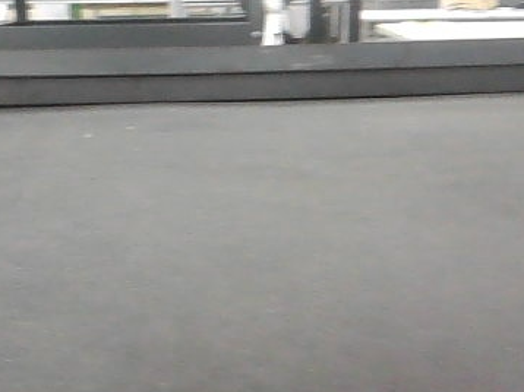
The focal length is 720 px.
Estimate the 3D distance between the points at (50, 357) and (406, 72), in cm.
83.3
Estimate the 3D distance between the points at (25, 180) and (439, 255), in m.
0.409
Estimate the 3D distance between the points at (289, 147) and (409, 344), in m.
0.464
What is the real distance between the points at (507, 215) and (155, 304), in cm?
32.3
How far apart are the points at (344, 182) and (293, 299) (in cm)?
26.6
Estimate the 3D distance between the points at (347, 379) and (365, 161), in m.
0.432
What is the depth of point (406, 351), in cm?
38.4
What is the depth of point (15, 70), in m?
1.051
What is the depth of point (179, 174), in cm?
71.7
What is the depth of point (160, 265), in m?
0.501
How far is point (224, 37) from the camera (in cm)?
179.2
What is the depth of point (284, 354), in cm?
38.5
